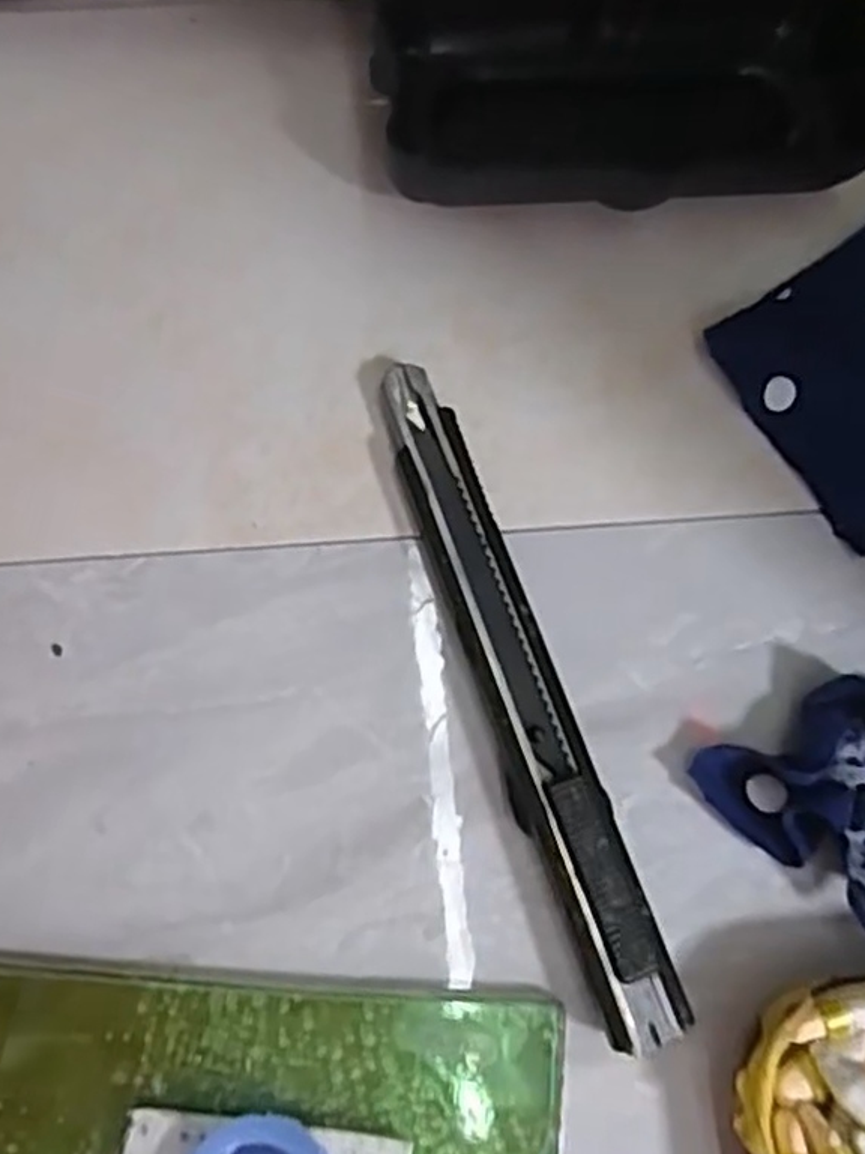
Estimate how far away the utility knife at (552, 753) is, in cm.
18.8
